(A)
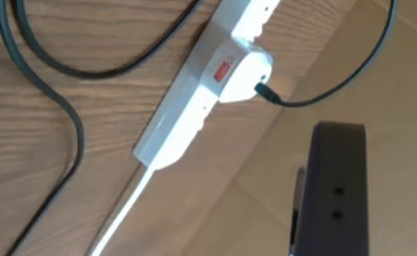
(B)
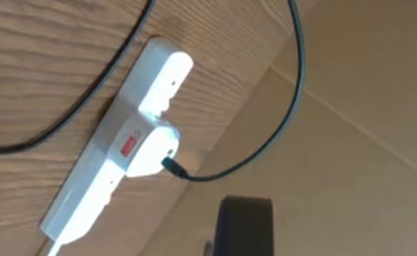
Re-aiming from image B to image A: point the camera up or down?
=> down
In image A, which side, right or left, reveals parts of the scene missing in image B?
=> left
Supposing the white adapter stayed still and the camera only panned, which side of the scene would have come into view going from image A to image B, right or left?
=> right
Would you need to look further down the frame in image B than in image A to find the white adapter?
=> yes
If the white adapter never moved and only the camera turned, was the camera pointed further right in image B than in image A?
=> yes
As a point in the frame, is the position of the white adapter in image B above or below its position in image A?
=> below
